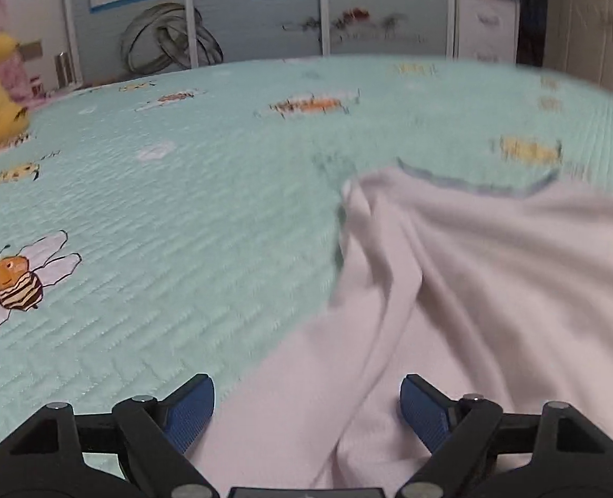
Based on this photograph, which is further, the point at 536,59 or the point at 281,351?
the point at 536,59

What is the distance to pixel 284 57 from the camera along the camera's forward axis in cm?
184.4

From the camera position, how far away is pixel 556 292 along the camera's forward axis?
0.202 m

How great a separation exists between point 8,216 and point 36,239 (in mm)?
100

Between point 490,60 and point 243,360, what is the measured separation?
224.6 centimetres

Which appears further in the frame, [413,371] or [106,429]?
[413,371]

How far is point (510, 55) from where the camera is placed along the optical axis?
5.905ft

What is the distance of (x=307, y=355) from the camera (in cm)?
18.2

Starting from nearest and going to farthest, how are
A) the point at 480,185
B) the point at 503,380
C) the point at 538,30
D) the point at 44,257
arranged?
the point at 503,380, the point at 44,257, the point at 480,185, the point at 538,30

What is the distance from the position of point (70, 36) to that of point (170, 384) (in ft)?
7.305

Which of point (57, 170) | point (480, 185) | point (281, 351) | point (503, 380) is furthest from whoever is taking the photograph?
point (57, 170)

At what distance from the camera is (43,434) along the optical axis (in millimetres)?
72

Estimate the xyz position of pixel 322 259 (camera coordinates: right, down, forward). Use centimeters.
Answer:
(1.0, 0.7, 24.7)

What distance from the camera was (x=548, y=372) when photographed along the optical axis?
5.94 inches

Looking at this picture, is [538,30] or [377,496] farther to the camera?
[538,30]

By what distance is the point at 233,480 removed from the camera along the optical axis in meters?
0.128

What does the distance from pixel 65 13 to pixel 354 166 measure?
6.945 ft

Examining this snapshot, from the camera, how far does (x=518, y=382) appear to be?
0.150 meters

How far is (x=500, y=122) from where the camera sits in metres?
0.522

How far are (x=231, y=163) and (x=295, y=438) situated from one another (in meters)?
0.304

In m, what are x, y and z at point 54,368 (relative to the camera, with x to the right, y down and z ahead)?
(-0.139, 0.063, 0.176)

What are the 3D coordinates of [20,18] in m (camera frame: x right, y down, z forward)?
(-1.272, -1.083, 1.178)

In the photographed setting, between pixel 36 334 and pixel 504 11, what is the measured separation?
92.77 inches
